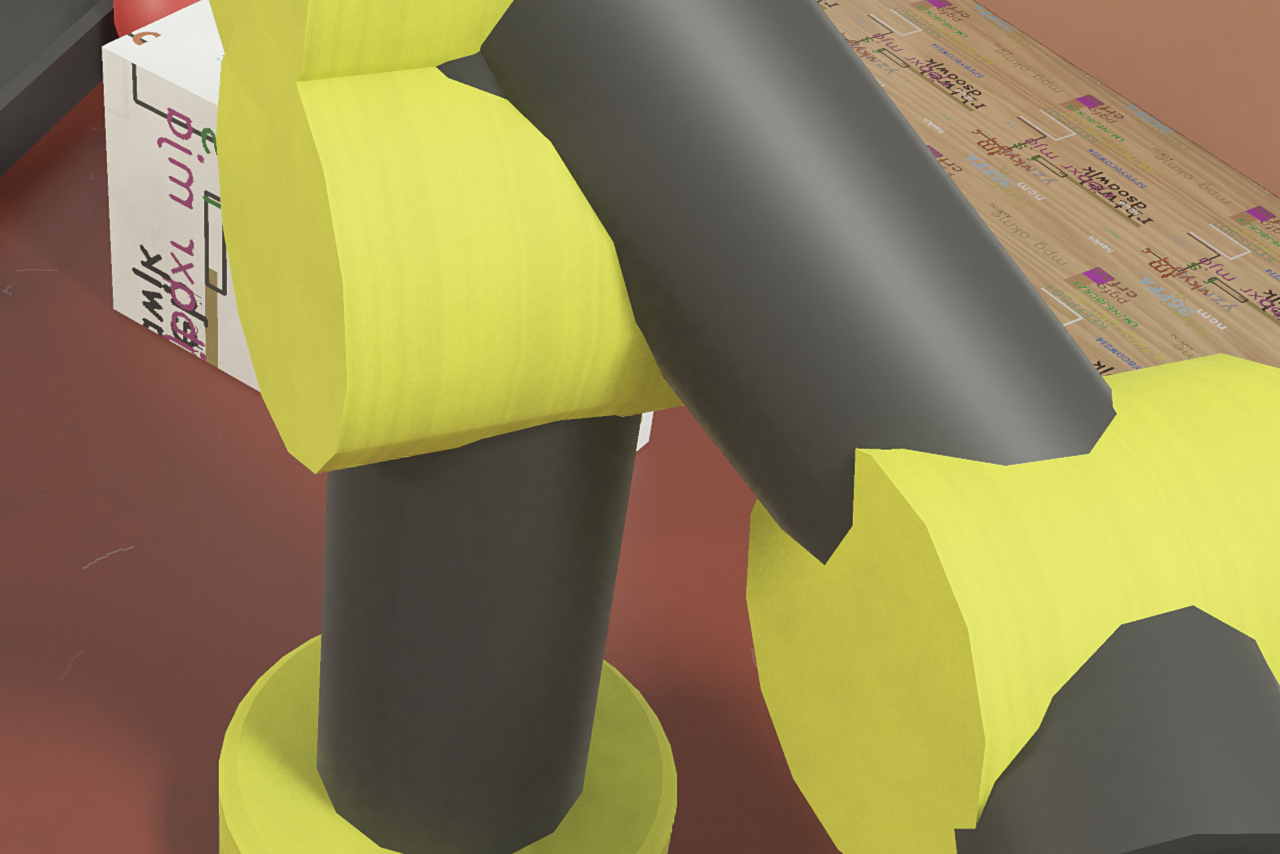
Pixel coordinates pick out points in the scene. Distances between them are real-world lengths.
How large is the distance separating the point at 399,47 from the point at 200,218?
28.2cm

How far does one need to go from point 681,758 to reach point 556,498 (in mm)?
161

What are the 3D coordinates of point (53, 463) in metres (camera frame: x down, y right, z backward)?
(0.010, -0.168, -0.598)

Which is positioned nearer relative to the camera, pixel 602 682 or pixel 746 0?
pixel 746 0

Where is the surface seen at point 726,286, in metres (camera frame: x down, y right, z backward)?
(-0.024, 0.014, -0.348)

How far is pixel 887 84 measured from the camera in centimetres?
239.7

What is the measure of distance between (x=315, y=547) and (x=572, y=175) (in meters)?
0.257

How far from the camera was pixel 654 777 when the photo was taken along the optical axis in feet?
1.598

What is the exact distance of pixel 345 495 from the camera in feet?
1.350

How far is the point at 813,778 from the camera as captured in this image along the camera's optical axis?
0.387 metres

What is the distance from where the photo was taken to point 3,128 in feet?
2.292

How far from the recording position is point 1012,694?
0.330m

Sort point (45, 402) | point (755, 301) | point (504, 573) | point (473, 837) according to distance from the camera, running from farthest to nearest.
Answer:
point (45, 402)
point (473, 837)
point (504, 573)
point (755, 301)

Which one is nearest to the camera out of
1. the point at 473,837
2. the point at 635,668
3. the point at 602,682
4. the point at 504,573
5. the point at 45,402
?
the point at 504,573

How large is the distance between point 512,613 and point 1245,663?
14.4cm

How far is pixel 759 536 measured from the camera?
0.390 meters

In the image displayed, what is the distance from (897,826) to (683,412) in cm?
30.3

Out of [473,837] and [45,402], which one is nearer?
[473,837]

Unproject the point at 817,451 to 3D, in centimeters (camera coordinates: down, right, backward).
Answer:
(0.4, 3.0, -35.3)

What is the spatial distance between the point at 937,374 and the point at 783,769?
8.57 inches

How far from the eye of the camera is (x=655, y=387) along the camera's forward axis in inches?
14.99

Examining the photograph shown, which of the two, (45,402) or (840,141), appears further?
(45,402)

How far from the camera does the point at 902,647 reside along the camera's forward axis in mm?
347
